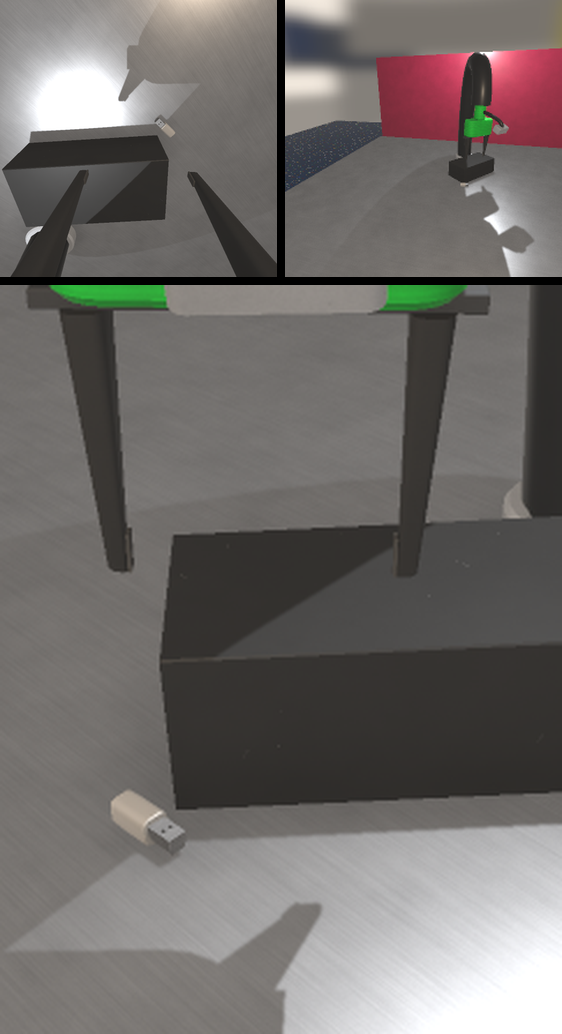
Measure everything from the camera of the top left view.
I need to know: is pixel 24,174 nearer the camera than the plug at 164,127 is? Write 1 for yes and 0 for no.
1
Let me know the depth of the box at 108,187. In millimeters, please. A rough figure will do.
Roughly 211 millimeters
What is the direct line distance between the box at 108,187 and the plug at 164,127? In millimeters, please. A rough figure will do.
Roughly 109 millimeters
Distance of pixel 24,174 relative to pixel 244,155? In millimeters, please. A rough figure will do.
Roughly 313 millimeters
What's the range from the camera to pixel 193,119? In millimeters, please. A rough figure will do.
Roughly 259 millimeters
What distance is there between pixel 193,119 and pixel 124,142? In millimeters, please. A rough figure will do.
Roughly 104 millimeters
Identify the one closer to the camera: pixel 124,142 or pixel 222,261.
Pixel 124,142
